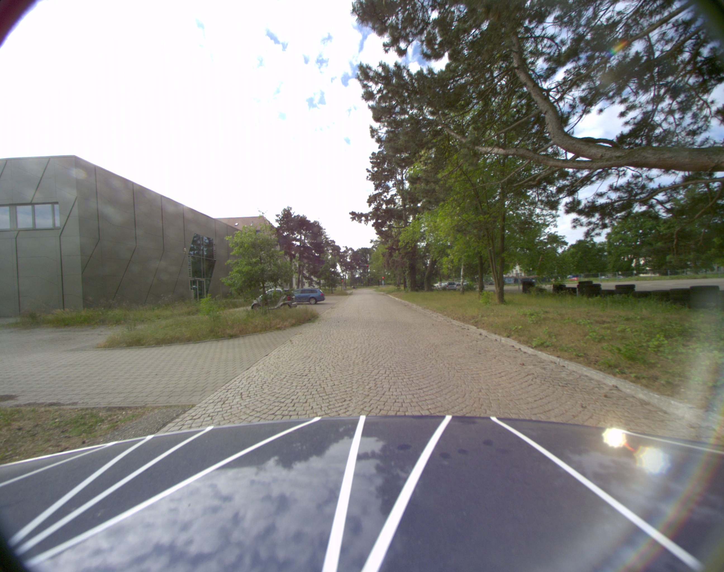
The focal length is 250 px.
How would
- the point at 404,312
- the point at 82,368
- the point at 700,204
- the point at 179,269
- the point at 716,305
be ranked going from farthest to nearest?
the point at 179,269, the point at 404,312, the point at 716,305, the point at 700,204, the point at 82,368

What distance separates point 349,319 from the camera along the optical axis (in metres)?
12.7

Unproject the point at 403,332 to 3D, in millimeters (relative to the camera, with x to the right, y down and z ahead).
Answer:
(1347, 1466, 8495)

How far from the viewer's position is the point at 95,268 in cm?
1665

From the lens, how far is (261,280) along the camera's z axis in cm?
1294

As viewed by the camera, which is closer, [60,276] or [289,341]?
[289,341]

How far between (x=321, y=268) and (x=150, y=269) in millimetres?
33385

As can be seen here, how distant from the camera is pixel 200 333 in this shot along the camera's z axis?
8.12 metres

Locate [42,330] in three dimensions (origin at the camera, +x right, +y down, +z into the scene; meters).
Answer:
(-14.08, 1.83, 11.14)

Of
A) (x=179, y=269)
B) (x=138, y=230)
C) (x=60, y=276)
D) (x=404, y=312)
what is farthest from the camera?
(x=179, y=269)

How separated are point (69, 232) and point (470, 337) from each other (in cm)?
2365

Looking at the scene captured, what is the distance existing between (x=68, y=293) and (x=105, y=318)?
7.21 meters

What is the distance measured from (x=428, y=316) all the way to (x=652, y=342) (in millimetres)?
8149

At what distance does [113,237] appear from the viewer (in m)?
18.1

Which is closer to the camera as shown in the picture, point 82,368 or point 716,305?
point 82,368

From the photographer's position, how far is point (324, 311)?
17.6m

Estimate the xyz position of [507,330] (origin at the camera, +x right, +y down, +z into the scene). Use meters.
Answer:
(4.12, 1.20, 7.27)

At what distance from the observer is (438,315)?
12.2 meters

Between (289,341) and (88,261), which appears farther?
(88,261)

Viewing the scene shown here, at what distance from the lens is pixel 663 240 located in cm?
792

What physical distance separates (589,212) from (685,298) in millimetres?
4521

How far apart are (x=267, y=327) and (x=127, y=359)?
3867 millimetres

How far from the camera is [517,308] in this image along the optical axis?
11053 mm
